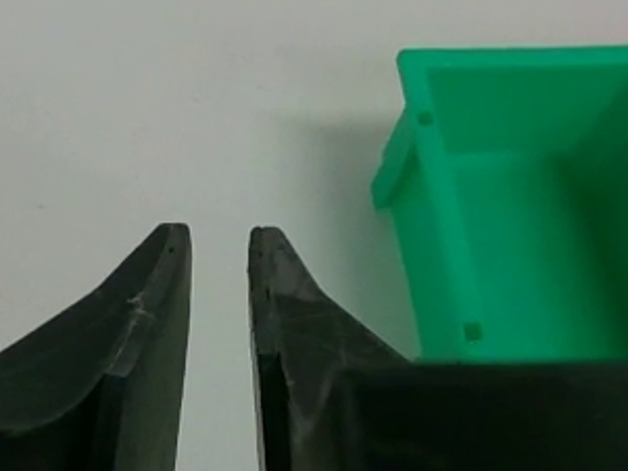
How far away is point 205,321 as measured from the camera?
1.179ft

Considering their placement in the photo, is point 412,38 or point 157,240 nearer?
point 157,240

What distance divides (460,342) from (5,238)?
0.20 meters

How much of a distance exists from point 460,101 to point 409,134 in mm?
44

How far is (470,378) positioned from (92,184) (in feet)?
1.19

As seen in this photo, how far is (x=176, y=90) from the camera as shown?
0.41 metres

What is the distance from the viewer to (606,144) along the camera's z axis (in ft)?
1.27

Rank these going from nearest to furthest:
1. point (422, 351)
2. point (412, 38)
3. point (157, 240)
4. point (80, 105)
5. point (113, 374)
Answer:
point (113, 374), point (157, 240), point (422, 351), point (80, 105), point (412, 38)

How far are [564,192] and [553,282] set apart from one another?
50mm

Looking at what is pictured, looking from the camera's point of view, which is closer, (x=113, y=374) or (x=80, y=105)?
(x=113, y=374)

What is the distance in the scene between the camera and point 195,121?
0.40m

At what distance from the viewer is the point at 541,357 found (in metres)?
0.38

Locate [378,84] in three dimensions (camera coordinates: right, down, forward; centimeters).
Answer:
(3.4, -8.0, 43.0)

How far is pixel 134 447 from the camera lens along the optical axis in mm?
86

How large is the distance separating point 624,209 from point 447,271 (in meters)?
0.12

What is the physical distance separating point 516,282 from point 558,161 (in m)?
0.07

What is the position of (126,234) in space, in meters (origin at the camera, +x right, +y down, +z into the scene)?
(-0.086, -0.001, 0.371)

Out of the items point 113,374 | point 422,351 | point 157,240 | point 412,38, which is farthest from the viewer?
point 412,38

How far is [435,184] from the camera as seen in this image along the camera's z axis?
315mm

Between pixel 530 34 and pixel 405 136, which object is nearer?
pixel 405 136

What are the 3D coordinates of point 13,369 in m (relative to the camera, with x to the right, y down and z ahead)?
(-0.030, 0.014, 0.082)

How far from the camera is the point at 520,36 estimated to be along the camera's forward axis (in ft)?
1.51

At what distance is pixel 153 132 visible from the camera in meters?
0.40
